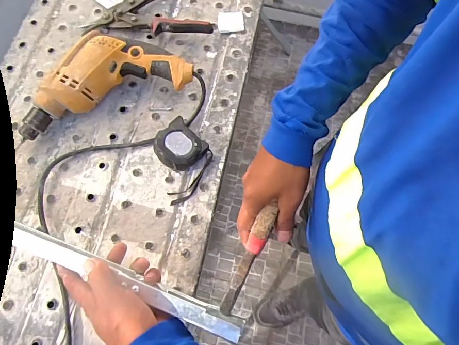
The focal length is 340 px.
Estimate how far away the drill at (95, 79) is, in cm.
52.8
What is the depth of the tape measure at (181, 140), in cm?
50.1
